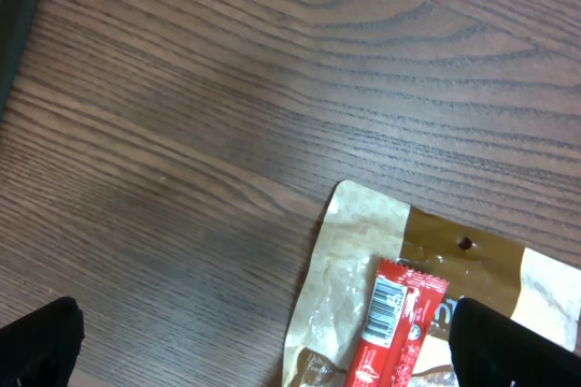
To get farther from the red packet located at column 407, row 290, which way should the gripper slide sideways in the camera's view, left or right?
left
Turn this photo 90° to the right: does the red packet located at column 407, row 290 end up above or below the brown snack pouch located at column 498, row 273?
above
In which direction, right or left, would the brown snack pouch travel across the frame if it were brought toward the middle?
left
